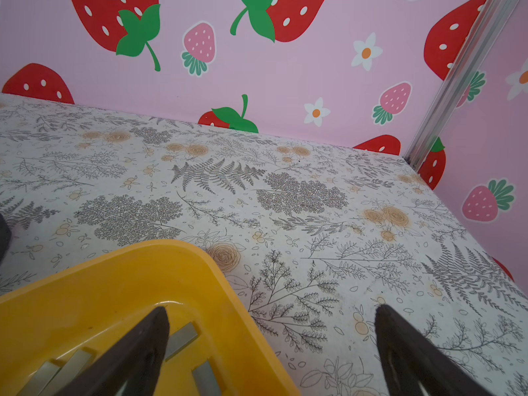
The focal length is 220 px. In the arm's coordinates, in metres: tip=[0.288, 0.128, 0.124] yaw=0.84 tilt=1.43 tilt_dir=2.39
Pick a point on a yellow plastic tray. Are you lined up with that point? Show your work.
Yellow plastic tray: at (79, 308)
Going straight down, the gripper lands at: (256, 376)
Gap right in the image ≈ -0.128 m
Gap up in the image ≈ 0.038 m
Image right, in the arm's axes = (cos(yaw), sin(yaw)) = (cos(0.84), sin(0.84)) = (0.667, 0.745)
Image up, in the arm's axes = (-sin(yaw), cos(yaw)) = (-0.745, 0.667)
Move = gap right × image right + gap up × image up = -0.128 × (0.667, 0.745) + 0.038 × (-0.745, 0.667) = (-0.114, -0.070) m
New position = tip + move = (0.288, 0.128) + (-0.114, -0.070) = (0.174, 0.058) m
Distance to move = √((-0.114)² + (-0.070)²) = 0.134 m
Lined up (within 0.02 m)? 0.134 ≥ 0.02, so no
